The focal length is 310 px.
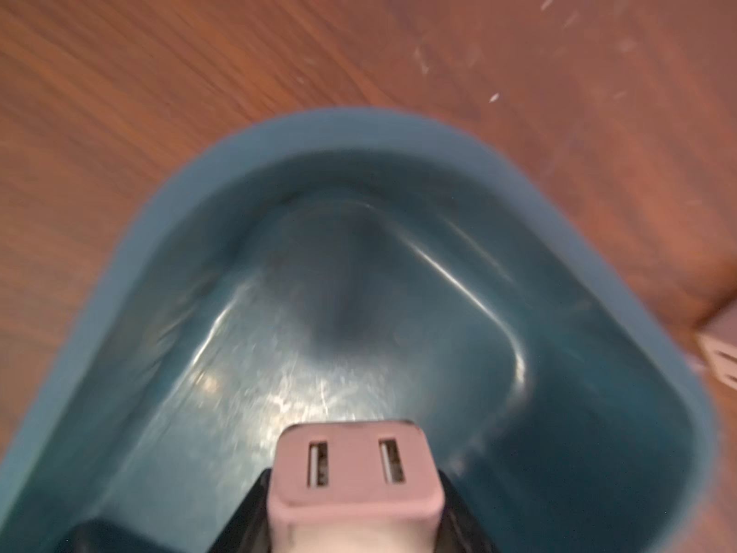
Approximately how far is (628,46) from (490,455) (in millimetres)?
169

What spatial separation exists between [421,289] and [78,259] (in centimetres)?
12.8

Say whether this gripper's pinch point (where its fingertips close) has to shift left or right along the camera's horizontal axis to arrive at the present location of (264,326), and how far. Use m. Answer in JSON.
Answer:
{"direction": "left", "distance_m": 0.036}

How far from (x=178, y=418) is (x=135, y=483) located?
4.0 cm

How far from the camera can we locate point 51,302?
0.104m

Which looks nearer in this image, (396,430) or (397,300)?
(396,430)

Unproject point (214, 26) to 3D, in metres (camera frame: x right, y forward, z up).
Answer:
(-0.047, 0.095, 0.072)

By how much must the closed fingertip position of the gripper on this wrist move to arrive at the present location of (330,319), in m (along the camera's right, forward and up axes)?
(-0.010, 0.033, 0.037)

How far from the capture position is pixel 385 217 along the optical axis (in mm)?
119

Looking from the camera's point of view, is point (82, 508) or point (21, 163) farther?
point (82, 508)

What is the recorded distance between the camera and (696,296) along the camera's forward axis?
0.157 m

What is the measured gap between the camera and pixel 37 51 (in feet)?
0.287

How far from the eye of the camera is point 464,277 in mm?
133

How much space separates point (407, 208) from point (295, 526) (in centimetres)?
9.7

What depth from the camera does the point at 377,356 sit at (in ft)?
0.442

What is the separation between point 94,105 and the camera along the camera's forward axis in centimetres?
9.3

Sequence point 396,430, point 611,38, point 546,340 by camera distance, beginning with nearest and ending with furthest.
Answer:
point 396,430, point 611,38, point 546,340

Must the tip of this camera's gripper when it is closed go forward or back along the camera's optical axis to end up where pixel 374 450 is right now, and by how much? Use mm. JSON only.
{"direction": "back", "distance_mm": 21}

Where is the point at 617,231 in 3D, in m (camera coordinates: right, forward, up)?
(0.105, 0.140, 0.018)

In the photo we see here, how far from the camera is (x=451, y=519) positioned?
7.0 centimetres

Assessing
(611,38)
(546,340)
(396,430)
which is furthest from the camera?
(546,340)

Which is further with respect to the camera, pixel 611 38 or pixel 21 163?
pixel 611 38

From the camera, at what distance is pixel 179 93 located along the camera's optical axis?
0.318ft

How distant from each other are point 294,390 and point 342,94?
0.110 m

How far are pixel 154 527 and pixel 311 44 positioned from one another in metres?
0.205

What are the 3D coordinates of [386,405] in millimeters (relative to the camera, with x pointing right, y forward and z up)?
(8, 142, -56)

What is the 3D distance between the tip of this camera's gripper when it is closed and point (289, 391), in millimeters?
48
